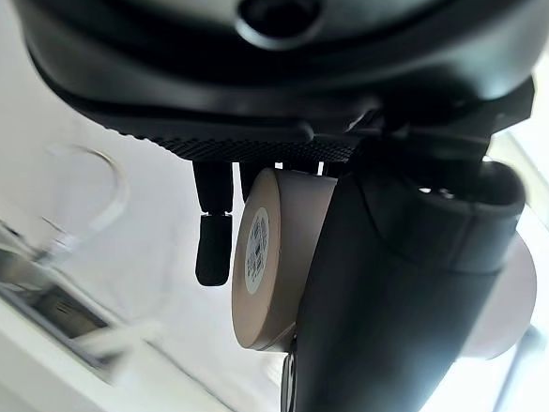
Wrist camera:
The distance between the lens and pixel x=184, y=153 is 9.6 cm.
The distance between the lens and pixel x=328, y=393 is 6.9 cm.
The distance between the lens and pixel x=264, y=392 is 88.8 cm.
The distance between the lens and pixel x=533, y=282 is 10.6 cm.
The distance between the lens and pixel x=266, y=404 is 88.2 cm.
